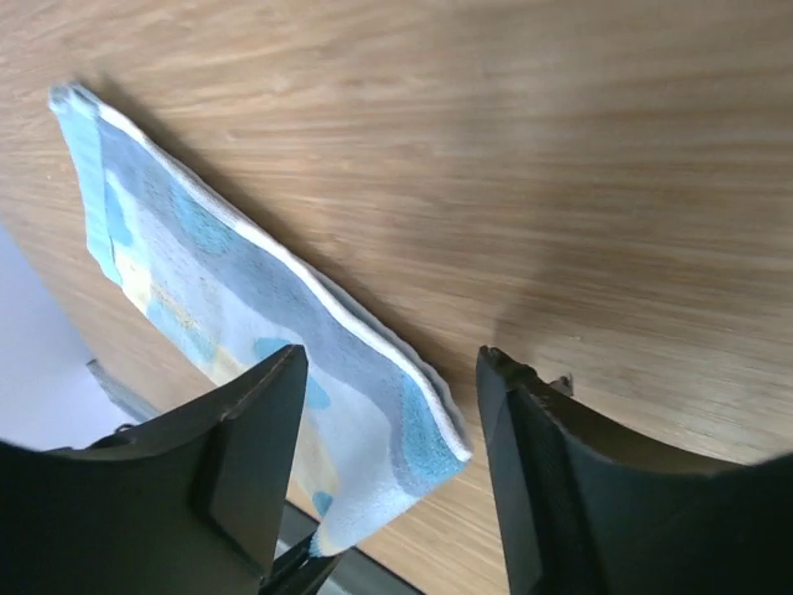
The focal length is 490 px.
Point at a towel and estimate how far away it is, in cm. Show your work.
Location: (213, 282)
Opposite edges: (109, 106), (408, 507)
Apparent span = √((408 - 109)² + (507 - 106)²) = 500 px
Physical span ≈ 21.2 cm
Distance = focal length × physical span / apparent span = 490 × 21.2 / 500 = 20.8 cm
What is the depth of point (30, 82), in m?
0.275
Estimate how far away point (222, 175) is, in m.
0.202
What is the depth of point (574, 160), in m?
0.108
